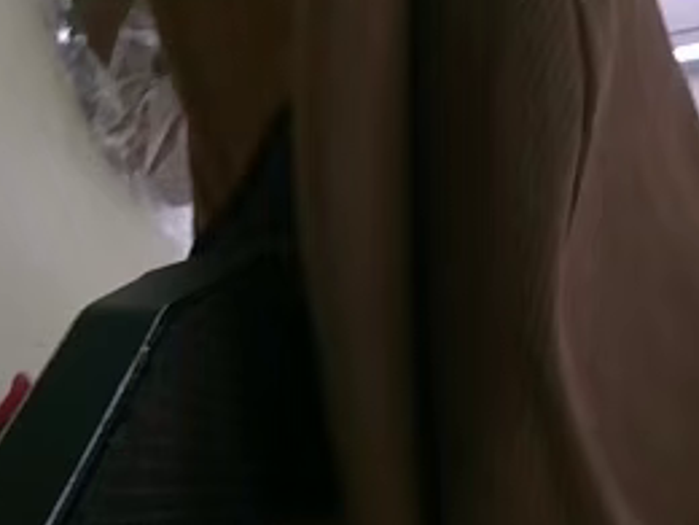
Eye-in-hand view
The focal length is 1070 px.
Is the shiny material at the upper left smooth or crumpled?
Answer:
Crumpled
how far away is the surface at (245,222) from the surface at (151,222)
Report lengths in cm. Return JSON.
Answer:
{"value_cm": 59.7}
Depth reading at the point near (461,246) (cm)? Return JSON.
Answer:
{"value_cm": 7.8}
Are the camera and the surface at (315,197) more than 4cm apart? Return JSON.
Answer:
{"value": true}
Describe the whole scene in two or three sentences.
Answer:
This is a dim, blurry close-up, mostly filled by brown surfaces that look like fabric on the right and a dark, angular shape at the lower left. Some shiny, plastic-looking material is at the upper left against a pale background. A small bit of something red shows at the left edge.
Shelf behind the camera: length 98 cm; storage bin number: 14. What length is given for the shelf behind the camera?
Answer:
98 cm
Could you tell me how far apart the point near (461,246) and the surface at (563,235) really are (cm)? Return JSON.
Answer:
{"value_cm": 0.8}
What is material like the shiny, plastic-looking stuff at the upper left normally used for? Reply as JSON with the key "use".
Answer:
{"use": "wrapping or packaging things"}
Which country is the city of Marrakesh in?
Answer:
Morocco
